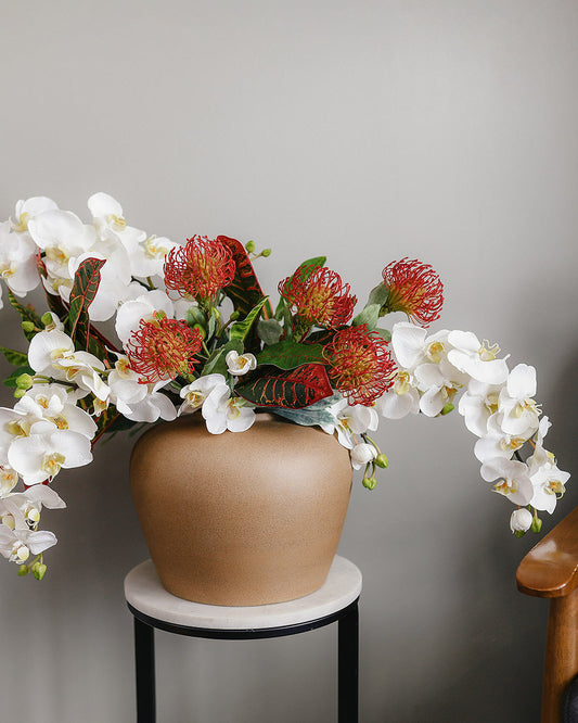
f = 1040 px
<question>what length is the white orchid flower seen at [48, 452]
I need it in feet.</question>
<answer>0.3</answer>
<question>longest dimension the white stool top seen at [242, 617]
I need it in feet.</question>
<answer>0.9</answer>
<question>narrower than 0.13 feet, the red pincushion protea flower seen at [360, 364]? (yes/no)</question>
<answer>No.</answer>
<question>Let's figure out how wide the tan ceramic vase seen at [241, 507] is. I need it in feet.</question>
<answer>0.9</answer>
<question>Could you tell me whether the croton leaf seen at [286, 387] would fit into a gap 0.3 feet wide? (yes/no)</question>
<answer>Yes.</answer>
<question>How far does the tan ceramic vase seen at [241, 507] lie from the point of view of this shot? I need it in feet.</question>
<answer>4.2</answer>
